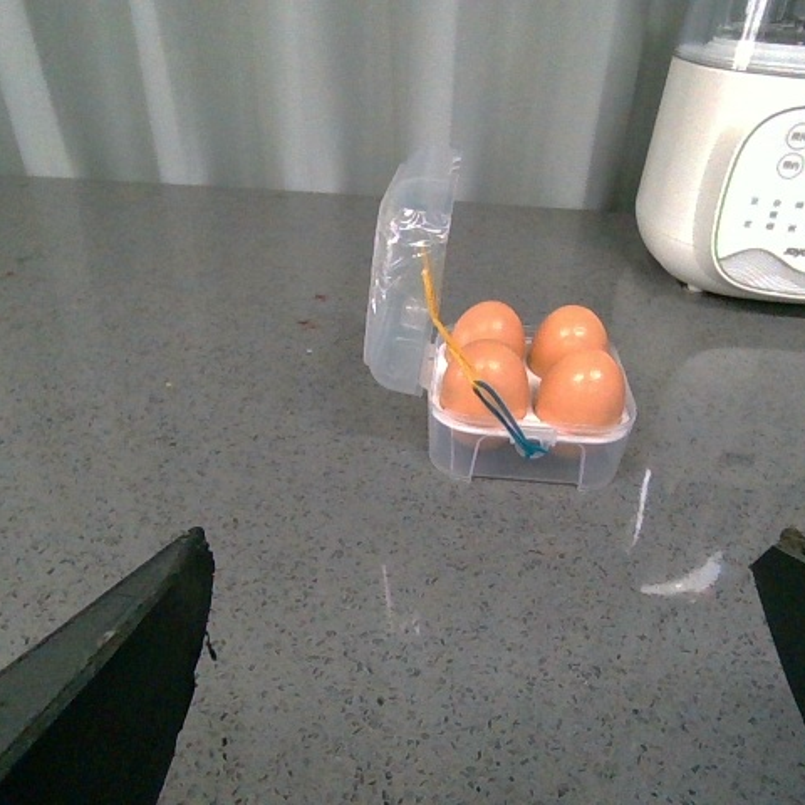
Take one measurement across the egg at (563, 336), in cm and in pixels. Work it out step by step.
True size: about 4.0 cm
Endpoints: (530, 351), (601, 320)
Size in pixels = sqrt((601 - 530)^2 + (351 - 320)^2) = 77 px
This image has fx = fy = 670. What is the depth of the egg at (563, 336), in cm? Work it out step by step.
Distance from the camera = focal length * true size / size in pixels = 670 * 4.0 / 77 = 34.8 cm
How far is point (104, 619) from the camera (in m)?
0.077
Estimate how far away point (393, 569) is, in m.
0.275
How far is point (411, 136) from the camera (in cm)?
72.0
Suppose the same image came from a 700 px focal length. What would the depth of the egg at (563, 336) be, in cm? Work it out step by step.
Distance from the camera = focal length * true size / size in pixels = 700 * 4.0 / 77 = 36.4 cm
